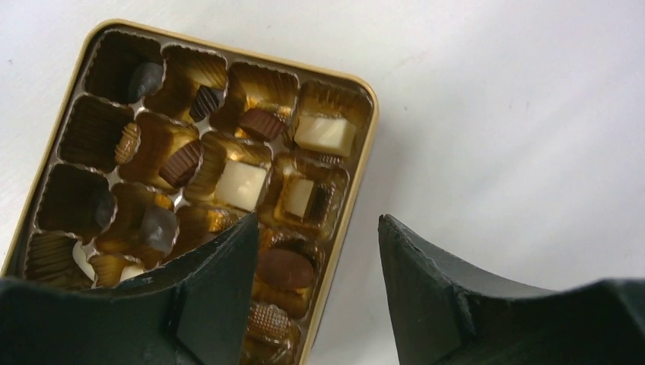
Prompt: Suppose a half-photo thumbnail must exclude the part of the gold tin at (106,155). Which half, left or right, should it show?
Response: right

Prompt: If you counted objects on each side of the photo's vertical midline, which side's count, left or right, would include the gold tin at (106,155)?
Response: left

